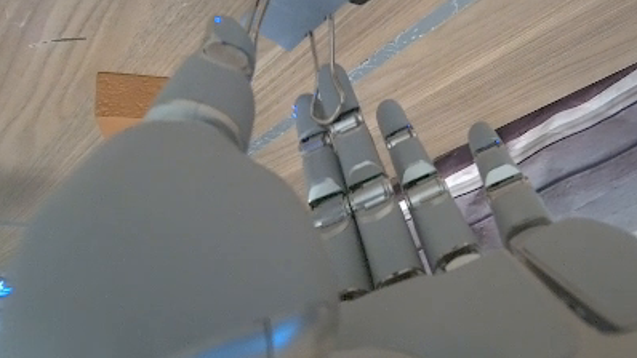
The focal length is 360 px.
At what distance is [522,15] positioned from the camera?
12.07 inches

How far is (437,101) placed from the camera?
1.363 ft

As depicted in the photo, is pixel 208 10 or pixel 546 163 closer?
pixel 208 10

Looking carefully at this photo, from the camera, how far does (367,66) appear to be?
34.7 centimetres

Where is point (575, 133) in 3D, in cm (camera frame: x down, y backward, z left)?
(-5.9, -45.0, -35.9)

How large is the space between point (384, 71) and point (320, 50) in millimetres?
72

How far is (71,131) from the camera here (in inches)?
14.98

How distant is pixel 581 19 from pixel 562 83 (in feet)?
0.372

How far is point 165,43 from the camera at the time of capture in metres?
0.298

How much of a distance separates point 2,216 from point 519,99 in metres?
0.678

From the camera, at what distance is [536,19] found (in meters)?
0.314

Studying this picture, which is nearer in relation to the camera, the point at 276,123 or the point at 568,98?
the point at 276,123

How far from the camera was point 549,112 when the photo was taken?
1.525ft

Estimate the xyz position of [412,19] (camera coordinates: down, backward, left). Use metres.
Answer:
(-0.124, -0.300, -0.081)

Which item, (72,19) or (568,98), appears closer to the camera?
(72,19)

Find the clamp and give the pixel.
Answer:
(304, 16)

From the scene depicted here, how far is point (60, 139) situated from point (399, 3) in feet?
1.120

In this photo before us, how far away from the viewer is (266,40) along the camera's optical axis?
30.5 cm

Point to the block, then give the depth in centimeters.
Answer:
(125, 96), 31.8 centimeters
